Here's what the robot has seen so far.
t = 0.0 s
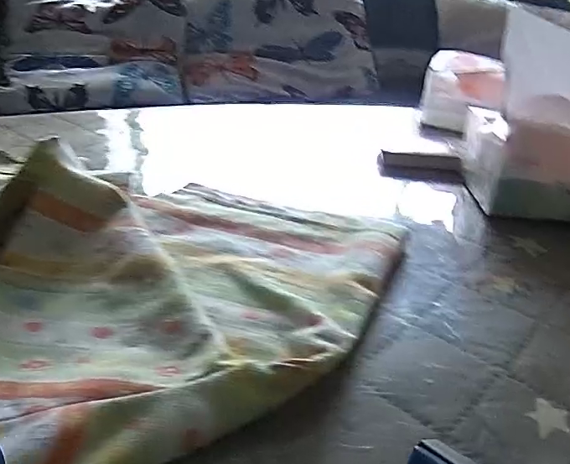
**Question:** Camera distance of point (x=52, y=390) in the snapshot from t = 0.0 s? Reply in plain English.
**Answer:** 8.8 inches or so.

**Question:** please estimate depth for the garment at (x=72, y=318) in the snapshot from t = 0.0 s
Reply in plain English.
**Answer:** 10.9 inches or so.

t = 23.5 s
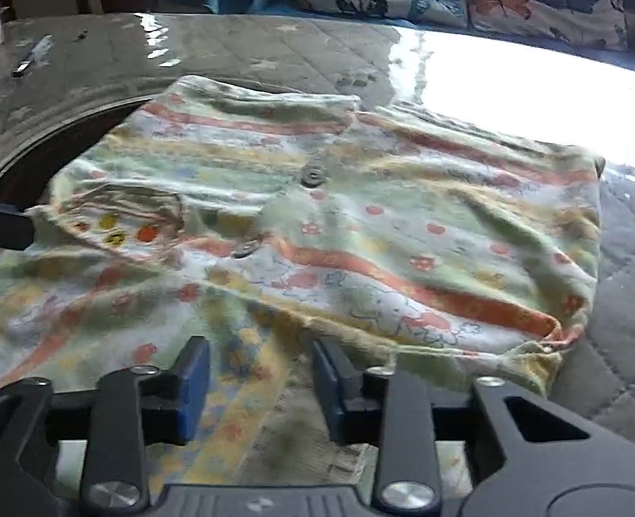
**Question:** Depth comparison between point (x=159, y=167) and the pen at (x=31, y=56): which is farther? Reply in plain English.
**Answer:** The pen at (x=31, y=56) is farther.

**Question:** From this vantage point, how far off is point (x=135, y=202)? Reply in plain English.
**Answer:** That's 11.0 inches.

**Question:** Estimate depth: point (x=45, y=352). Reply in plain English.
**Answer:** I'd say 7.4 inches.

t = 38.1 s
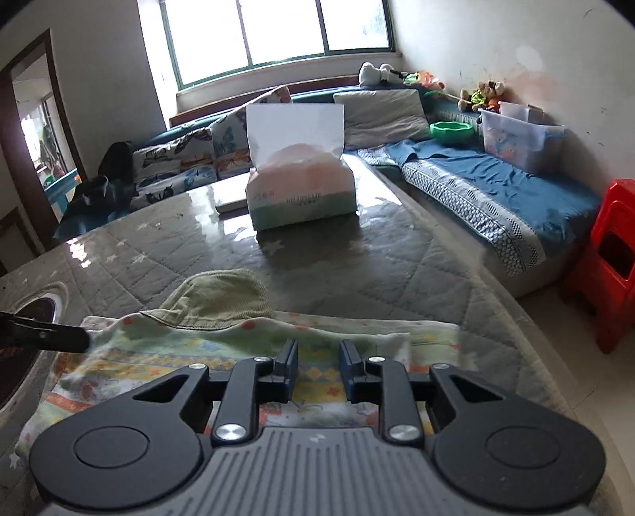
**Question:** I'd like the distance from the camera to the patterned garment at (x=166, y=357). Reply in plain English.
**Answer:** I'd estimate 6.9 inches.

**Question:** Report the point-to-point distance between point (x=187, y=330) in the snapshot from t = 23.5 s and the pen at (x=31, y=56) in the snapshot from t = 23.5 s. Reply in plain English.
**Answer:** That's roughly 19.5 inches.

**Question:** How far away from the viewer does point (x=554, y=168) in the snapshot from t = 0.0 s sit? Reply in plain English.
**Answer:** Maybe 15.8 inches.

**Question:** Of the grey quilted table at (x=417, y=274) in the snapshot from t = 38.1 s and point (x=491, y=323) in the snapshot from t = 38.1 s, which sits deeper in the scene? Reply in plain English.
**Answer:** The grey quilted table at (x=417, y=274) in the snapshot from t = 38.1 s is further away.

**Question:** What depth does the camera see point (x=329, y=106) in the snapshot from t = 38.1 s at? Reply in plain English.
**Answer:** 12.3 inches or so.

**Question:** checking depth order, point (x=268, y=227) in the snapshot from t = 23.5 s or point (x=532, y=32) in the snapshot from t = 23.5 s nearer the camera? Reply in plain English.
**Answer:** Closer: point (x=268, y=227) in the snapshot from t = 23.5 s

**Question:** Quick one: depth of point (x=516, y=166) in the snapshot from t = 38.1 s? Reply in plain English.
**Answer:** Around 43.9 inches.

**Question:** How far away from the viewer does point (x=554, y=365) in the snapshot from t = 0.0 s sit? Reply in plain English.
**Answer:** I'd estimate 11.0 inches.

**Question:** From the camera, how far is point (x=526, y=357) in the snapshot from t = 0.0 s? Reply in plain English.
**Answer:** The camera is 11.2 inches from point (x=526, y=357) in the snapshot from t = 0.0 s.

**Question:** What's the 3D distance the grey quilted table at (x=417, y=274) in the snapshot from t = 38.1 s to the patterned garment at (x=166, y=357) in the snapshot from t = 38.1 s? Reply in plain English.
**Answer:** The distance is about 8.0 inches.

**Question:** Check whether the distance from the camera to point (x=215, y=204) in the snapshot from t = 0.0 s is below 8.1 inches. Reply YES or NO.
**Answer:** NO

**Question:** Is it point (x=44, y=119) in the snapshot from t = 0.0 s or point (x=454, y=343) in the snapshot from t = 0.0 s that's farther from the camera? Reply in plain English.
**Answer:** Point (x=44, y=119) in the snapshot from t = 0.0 s is further away.

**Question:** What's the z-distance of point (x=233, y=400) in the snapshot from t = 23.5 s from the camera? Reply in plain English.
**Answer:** Roughly 6.8 inches from the viewpoint.

